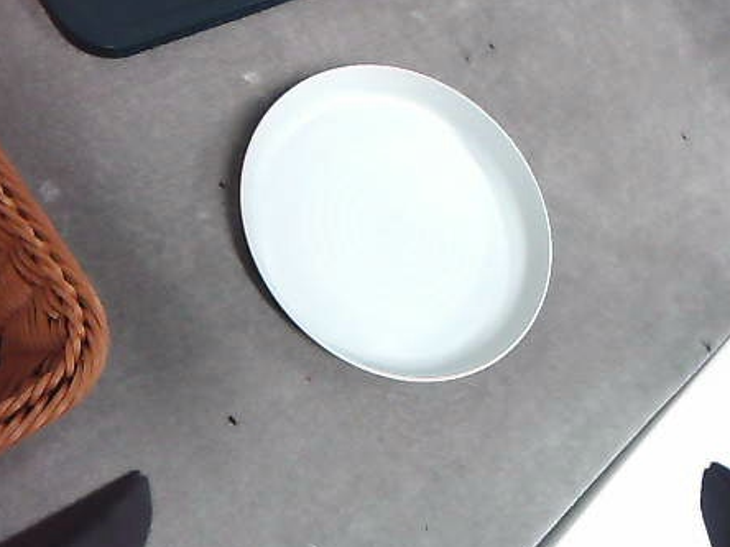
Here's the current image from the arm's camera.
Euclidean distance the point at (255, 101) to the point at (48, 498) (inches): 9
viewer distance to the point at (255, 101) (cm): 42
